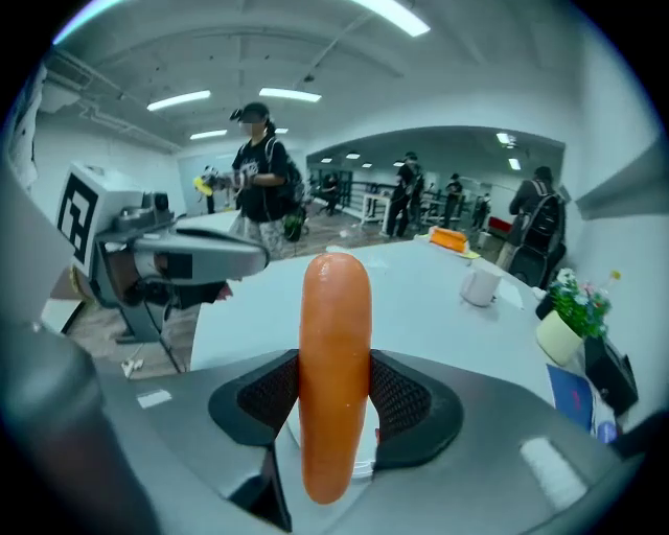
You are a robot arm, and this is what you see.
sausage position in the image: 335,345
